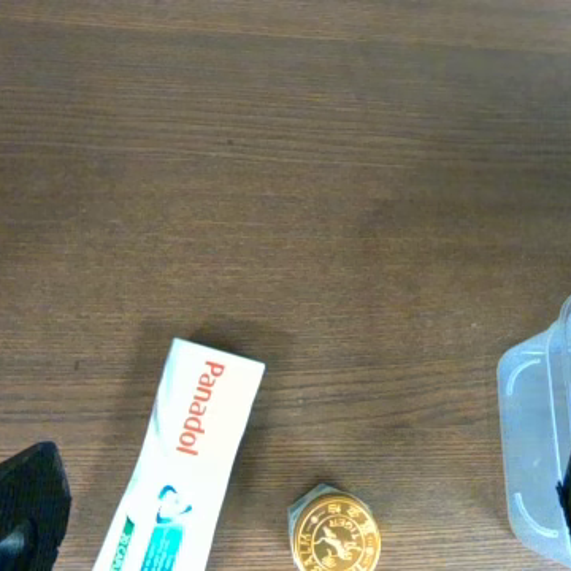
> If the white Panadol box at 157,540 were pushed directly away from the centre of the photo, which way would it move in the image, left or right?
Left
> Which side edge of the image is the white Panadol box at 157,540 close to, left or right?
Left
